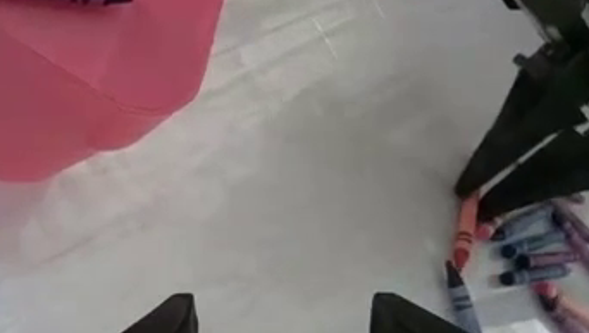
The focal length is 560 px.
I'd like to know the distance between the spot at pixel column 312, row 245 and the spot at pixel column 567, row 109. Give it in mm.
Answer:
141 millimeters
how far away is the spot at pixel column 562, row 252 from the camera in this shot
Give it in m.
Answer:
0.356 meters
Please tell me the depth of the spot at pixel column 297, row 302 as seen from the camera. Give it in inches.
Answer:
8.6 inches
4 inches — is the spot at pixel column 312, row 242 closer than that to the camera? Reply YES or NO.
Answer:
NO
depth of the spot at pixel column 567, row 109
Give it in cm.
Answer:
28.1 centimeters
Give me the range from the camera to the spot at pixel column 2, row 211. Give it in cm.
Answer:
15.5 centimeters
